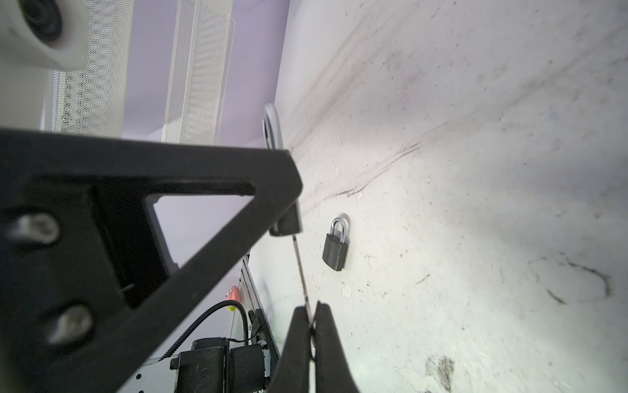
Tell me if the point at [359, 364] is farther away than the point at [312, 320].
Yes
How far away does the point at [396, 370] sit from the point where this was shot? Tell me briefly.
About 0.167 m.
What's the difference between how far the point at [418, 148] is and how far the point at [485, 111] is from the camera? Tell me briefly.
Roughly 0.039 m.
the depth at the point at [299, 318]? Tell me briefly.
Around 0.083 m.
